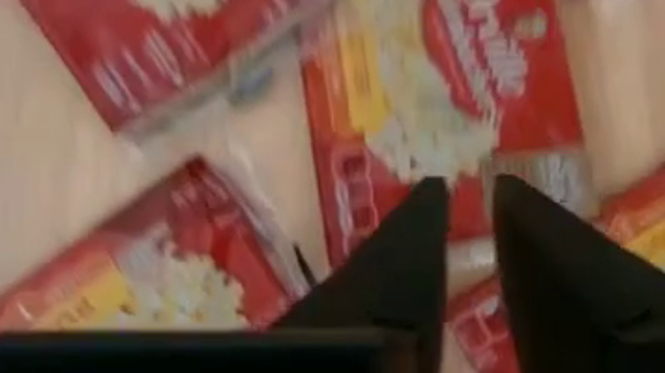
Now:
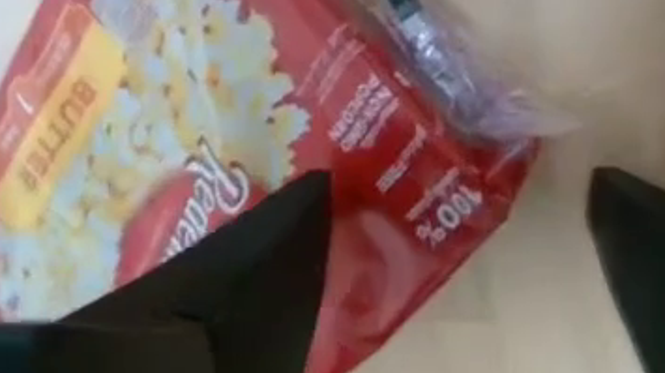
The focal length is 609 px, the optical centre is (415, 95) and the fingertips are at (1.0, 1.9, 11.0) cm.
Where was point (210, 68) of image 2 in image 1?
[197, 308]
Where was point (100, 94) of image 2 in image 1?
[97, 311]
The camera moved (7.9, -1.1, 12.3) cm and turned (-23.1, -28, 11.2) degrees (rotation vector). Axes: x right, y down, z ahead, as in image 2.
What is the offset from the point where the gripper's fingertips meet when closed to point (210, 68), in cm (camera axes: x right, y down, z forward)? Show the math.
In image 1: (197, 308)
Lens distortion: small
With the camera's turn undone = (197, 308) rotated by (23.1, 28, -11.2) degrees = (527, 54)
Parallax in x = 527 - 210 = 317 px
Pixels from centre = 527 - 415 = 112 px
Depth = (focal length * move right - pixels from centre * move ahead) / parallax = (609 * 7.9 - 112 * 12.3) / 317 = (4811.1 - 1377.6) / 317 = 3433.5 / 317 = 10.8 cm
Right of the camera = (x - centre x) * depth / focal length = (210 - 415) * 10.8 / 609 = -3.6 cm
Down from the camera = (y - centre y) * depth / focal length = (68 - 95) * 10.8 / 609 = -0.5 cm
Offset = (right, down, depth) - fingertips = (-3.6, -0.5, 10.8) - (1.0, 1.9, 11.0) = (-4.6, -2.4, -0.2) cm
Would closing now pinch that exact spot? no
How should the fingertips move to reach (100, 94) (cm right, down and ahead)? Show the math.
In image 1: (97, 311)
Lens distortion: small
With the camera's turn undone = (97, 311) rotated by (23.1, 28, -11.2) degrees = (447, 67)
Parallax in x = 447 - 100 = 347 px
Pixels from centre = 447 - 415 = 32 px
Depth = (focal length * move right - pixels from centre * move ahead) / parallax = (609 * 7.9 - 32 * 12.3) / 347 = (4811.1 - 393.6) / 347 = 4417.5 / 347 = 12.7 cm
Right of the camera = (x - centre x) * depth / focal length = (100 - 415) * 12.7 / 609 = -6.6 cm
Down from the camera = (y - centre y) * depth / focal length = (94 - 95) * 12.7 / 609 = 0.0 cm
Offset = (right, down, depth) - fingertips = (-6.6, 0.0, 12.7) - (1.0, 1.9, 11.0) = (-7.6, -1.9, 1.7) cm
Would closing now pinch that exact spot? no
